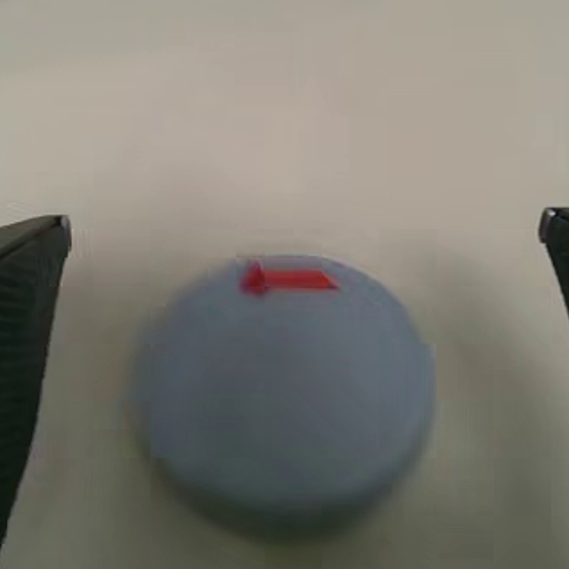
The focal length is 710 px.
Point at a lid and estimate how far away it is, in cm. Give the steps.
Position in the image: (287, 390)
Edges: (181, 288), (387, 495)
Apparent size = √((387 − 181)² + (495 − 288)²) = 292 px
Real size ≈ 4.7 cm
Distance = focal length × real size / apparent size = 710 × 4.7 / 292 = 11.4 cm
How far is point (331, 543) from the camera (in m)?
0.10
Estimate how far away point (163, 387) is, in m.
0.11
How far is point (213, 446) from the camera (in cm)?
10.3
